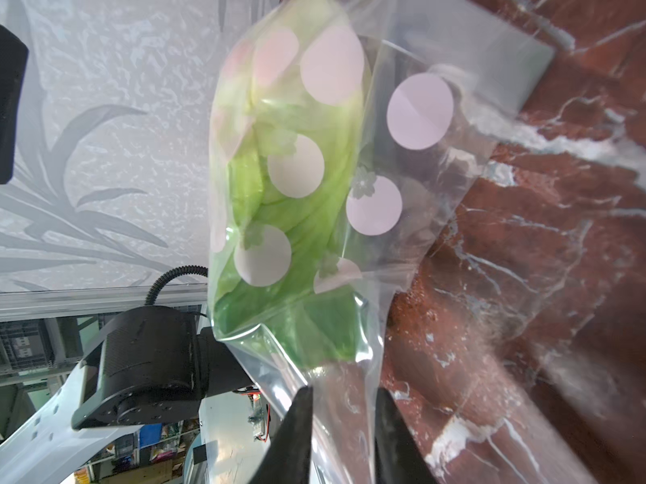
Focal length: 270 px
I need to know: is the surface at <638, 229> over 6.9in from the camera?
No.
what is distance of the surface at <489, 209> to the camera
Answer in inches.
4.3in.
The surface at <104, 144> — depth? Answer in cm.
41.7cm.
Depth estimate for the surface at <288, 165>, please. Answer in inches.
4.6in.
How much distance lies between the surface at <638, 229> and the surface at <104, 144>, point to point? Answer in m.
0.548m.
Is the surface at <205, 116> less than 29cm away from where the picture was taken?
No.
